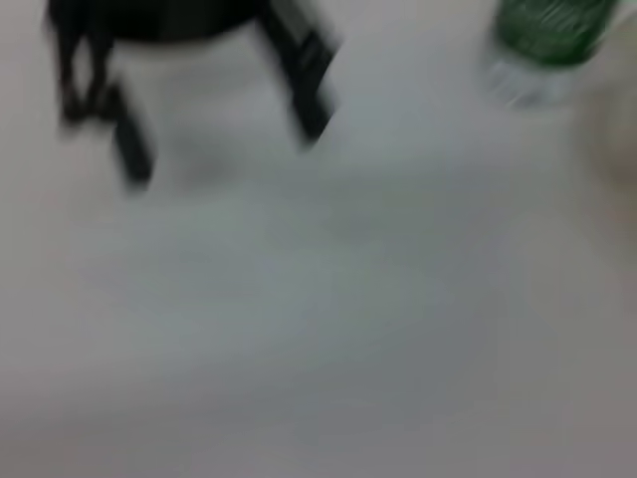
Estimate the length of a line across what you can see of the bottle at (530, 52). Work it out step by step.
True size ≈ 5.5 cm
Edges: (486, 52), (594, 52)
Apparent size = 594 - 486 = 108 px
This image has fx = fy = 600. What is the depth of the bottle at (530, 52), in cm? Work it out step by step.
Distance from the camera = focal length * true size / apparent size = 600 * 5.5 / 108 = 30.6 cm
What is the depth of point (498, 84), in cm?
35.8
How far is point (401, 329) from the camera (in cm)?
27.7
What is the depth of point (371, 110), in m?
0.351
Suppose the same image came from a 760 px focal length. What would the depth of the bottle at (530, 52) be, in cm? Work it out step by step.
Distance from the camera = focal length * true size / apparent size = 760 * 5.5 / 108 = 38.7 cm
